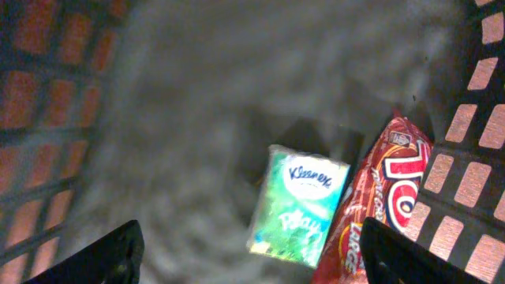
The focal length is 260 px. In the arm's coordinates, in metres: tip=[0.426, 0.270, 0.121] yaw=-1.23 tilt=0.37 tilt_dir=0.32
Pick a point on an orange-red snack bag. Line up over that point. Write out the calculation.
Orange-red snack bag: pixel (381, 196)
Where the gripper would land: (251, 175)
Error right in the image ≈ 0.088 m
Error up in the image ≈ -0.010 m
Image right, in the arm's axes = (cos(yaw), sin(yaw)) = (cos(-1.23), sin(-1.23)) = (0.334, -0.942)
Image up, in the arm's axes = (-sin(yaw), cos(yaw)) = (0.942, 0.334)
Move = error right × image right + error up × image up = 0.088 × (0.334, -0.942) + (-0.010) × (0.942, 0.334) = (0.020, -0.086) m
Target = tip + move = (0.426, 0.270) + (0.020, -0.086) = (0.446, 0.184) m
Length of the move = √(0.020² + (-0.086)²) = 0.088 m
Lined up already (within 0.02 m)? 0.088 ≥ 0.02, so no
